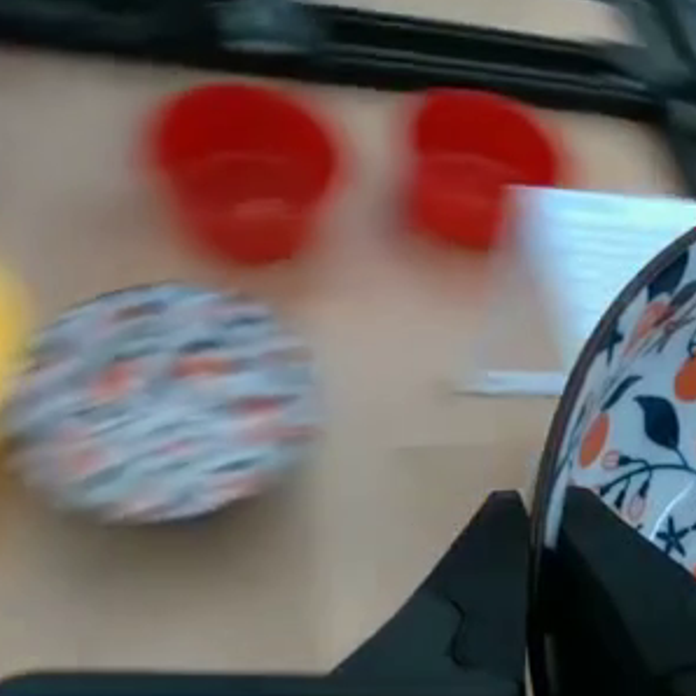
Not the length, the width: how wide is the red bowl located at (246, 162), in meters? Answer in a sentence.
A grasp on the red bowl located at (246, 162) requires a jaw opening of about 0.107 m.
